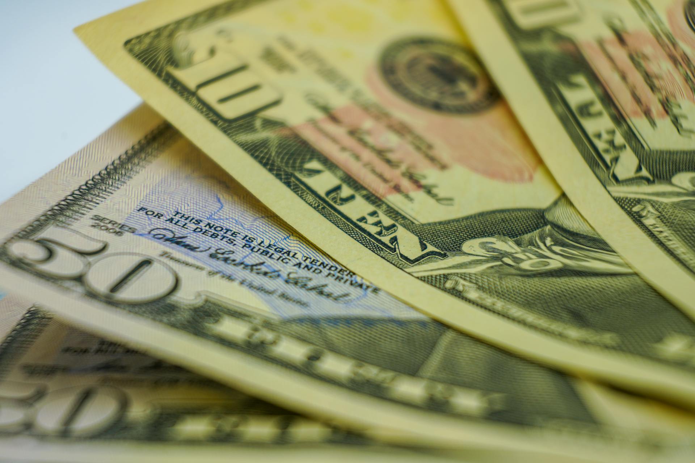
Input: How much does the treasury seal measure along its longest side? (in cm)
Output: 1.7
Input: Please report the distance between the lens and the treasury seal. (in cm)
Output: 11.1
